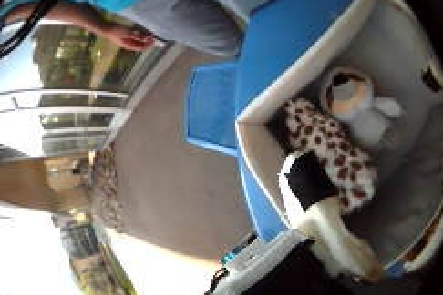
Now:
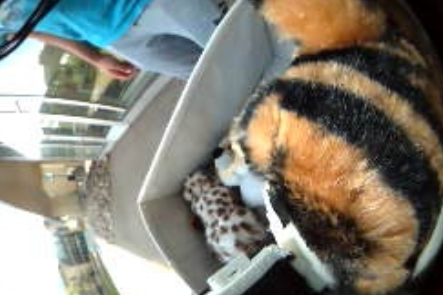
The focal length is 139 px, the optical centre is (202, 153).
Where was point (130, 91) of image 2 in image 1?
[132, 75]
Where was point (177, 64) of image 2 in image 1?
[203, 32]
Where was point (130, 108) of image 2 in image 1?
[132, 93]
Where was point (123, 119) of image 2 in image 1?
[125, 105]
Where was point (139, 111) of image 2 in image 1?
[142, 96]
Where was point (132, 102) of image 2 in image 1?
[134, 87]
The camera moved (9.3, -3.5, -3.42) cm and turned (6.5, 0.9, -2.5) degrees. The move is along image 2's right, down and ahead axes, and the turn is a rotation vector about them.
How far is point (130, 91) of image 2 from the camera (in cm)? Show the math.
In image 1: (132, 75)
Lens distortion: too large to triangulate
Depth by eye ≈ 198.7 cm
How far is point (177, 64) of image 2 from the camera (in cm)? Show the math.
In image 1: (203, 32)
Lens distortion: too large to triangulate
Depth by eye ≈ 43.2 cm
